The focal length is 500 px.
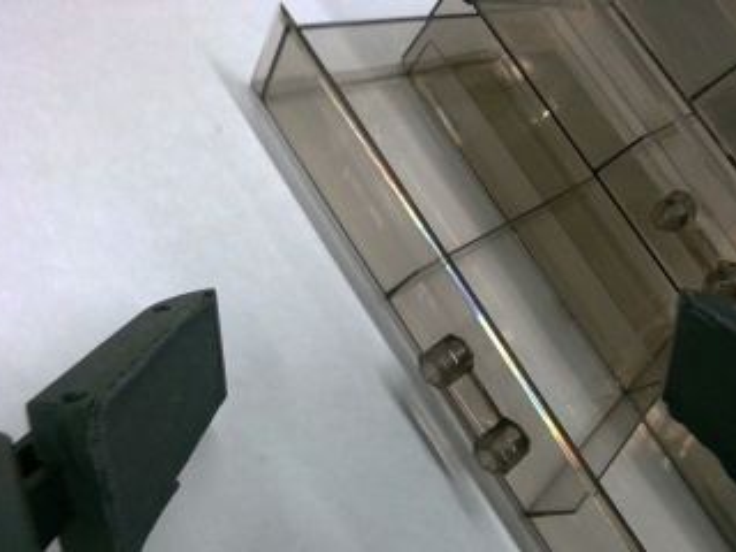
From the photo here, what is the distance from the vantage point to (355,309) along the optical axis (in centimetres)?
13.9

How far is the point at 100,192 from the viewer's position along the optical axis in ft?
0.392

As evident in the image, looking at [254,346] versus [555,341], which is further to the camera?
[555,341]

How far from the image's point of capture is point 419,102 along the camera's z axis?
0.194 m

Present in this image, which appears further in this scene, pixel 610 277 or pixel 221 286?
pixel 610 277

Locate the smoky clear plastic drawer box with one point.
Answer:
(451,231)

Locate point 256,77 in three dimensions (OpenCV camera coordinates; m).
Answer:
(-0.034, -0.062, 0.156)

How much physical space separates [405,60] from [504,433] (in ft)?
0.471

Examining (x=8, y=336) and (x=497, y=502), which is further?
(x=497, y=502)

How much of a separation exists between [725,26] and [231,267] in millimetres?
141

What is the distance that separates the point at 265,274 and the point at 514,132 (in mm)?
103

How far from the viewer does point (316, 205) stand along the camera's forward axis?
14.8 cm

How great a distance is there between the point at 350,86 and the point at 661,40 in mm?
99

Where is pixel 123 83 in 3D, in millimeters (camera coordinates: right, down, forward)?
(-65, -51, 136)

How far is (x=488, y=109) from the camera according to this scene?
0.582 ft

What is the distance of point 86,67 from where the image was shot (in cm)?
13.2

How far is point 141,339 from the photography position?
0.071 meters

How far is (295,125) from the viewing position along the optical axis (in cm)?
14.6
